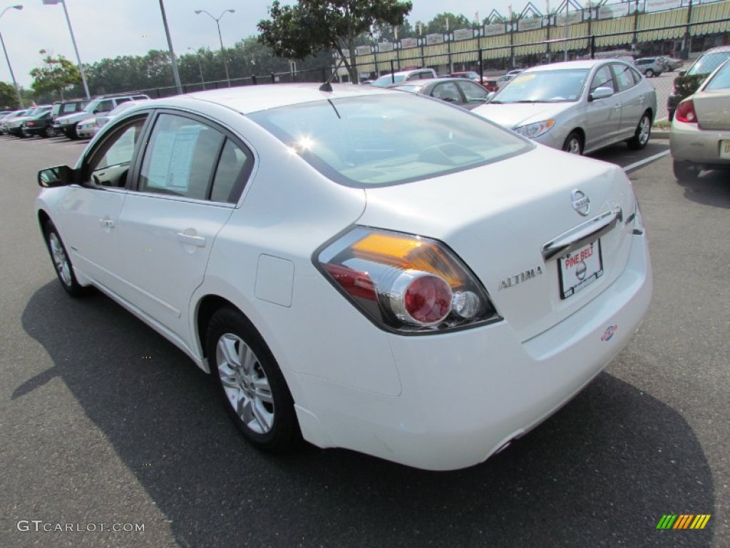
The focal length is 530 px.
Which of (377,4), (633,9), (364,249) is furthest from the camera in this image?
(633,9)

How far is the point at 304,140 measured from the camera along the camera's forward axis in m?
2.29

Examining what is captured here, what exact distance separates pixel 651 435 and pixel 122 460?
2448 millimetres

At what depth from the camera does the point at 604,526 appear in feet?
6.36

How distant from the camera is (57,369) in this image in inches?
136

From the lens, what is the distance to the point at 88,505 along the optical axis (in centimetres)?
227

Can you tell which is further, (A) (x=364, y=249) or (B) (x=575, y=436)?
(B) (x=575, y=436)

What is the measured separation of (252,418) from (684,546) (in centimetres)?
176

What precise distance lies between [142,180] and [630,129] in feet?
27.4

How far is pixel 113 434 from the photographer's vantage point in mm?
2732

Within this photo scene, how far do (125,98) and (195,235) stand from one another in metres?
25.2

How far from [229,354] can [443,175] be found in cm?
125

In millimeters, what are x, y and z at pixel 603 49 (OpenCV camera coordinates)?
(26904, -25296, 60031)

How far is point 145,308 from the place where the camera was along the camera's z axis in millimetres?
3141

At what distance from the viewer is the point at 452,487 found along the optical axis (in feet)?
7.21

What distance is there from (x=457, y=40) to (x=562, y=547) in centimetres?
8236

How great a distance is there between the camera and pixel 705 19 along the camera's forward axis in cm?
5659

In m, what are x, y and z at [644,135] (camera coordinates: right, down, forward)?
(4.97, -2.47, 9.47)

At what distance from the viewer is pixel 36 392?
3209 mm

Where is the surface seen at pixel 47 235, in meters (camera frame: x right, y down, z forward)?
(-2.86, -0.35, 4.80)

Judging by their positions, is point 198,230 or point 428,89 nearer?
point 198,230

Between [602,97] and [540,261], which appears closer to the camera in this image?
[540,261]

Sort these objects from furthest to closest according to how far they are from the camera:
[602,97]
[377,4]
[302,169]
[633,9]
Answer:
[633,9] → [377,4] → [602,97] → [302,169]
